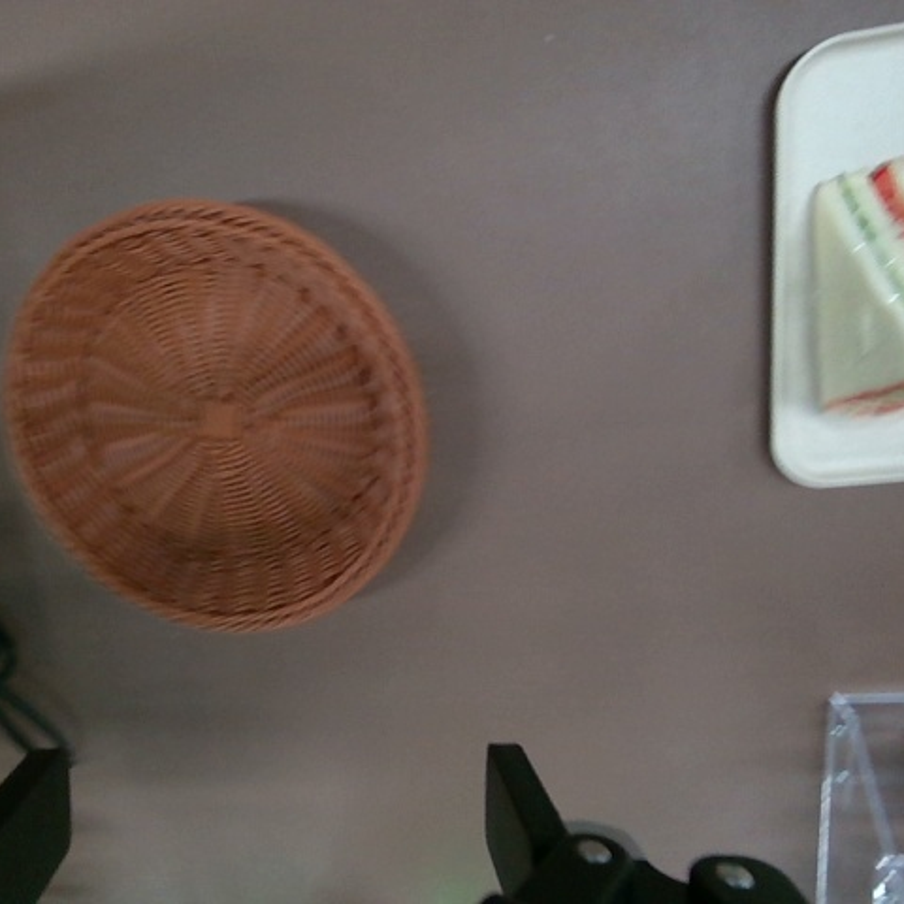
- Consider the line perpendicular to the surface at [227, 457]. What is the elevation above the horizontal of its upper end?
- approximately 85 deg
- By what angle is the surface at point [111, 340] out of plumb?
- approximately 69 deg
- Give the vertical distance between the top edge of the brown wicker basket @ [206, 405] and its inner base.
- approximately 49 mm
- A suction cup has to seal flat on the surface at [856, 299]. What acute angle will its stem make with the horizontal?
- approximately 16 deg
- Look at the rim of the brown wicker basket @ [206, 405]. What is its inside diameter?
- approximately 271 mm
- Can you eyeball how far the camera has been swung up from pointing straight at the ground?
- approximately 17 deg
